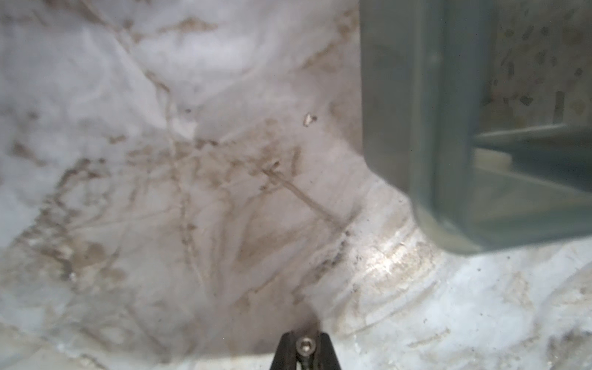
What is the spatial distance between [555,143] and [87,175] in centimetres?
14.9

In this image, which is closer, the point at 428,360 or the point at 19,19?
the point at 19,19

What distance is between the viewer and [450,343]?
0.324 ft

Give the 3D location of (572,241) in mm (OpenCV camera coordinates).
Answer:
(108, 20, 90)

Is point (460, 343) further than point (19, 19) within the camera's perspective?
Yes

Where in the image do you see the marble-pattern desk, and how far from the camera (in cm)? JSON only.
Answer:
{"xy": [150, 166], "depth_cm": 7.9}

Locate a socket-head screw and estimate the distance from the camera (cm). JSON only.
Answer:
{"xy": [305, 347], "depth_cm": 9.5}

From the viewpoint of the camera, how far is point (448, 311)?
9.5 centimetres

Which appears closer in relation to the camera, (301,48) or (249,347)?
(301,48)

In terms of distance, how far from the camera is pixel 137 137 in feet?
0.253

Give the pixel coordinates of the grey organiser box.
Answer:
(400, 127)

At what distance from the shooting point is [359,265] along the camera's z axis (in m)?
0.089

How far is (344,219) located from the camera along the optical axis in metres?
0.085

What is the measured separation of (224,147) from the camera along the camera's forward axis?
78mm

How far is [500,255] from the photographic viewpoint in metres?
0.090

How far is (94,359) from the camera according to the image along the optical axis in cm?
9.3

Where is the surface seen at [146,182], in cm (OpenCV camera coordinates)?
(-4.6, 0.0, 8.0)

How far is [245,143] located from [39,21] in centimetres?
5.7

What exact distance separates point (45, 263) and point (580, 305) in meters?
0.206

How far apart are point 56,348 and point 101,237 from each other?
48 mm
